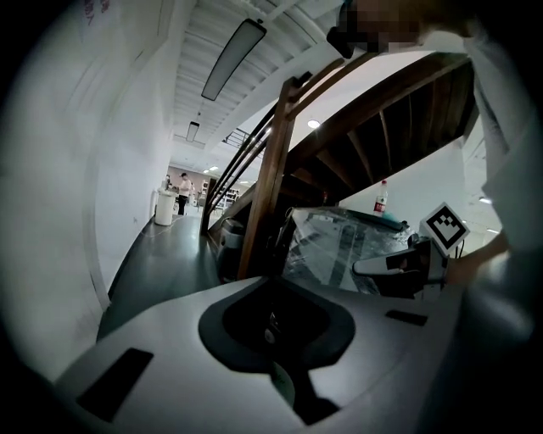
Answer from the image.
Tell me the distance from the viewpoint to the surface at x=211, y=152. Answer in feet. Use a full sentence. -> From where the picture was taken, the surface at x=211, y=152 is about 13.8 ft away.
What's the spatial distance between the surface at x=299, y=213 and the surface at x=204, y=245? Answer in feet. Use a full sentence. -> The surface at x=299, y=213 and the surface at x=204, y=245 sit about 7.0 ft from each other.
Q: distance between the surface at x=211, y=152 and the surface at x=228, y=147? Answer in feet. Use a full sentence. -> Measured in 3D, the distance from the surface at x=211, y=152 to the surface at x=228, y=147 is 2.1 ft.
distance camera the surface at x=204, y=245
Answer in feet. Use a full sentence. -> The distance from the camera to the surface at x=204, y=245 comes out to 7.4 ft.
I need the actual distance from the surface at x=269, y=193 to the surface at x=192, y=118, not the on-screen one. Answer in feet. Use a full sentence. -> The surface at x=269, y=193 and the surface at x=192, y=118 sit about 9.7 ft from each other.
What's the distance to the surface at x=299, y=213 from the camera position? Answer in feet. Use a full sentence. -> The surface at x=299, y=213 has a depth from the camera of 2.5 ft.
Looking from the camera, how much further away is the surface at x=228, y=147 than the surface at x=269, y=193? Answer in feet. Use a full sentence. -> Taking the surface at x=269, y=193 as the reference, the surface at x=228, y=147 is farther away by 11.0 ft.
Which is nearer to us in this shot, the surface at x=321, y=189 or the surface at x=192, y=118? Use a full sentence. -> From the camera's viewpoint, the closer of the surface at x=321, y=189 and the surface at x=192, y=118 is the surface at x=321, y=189.
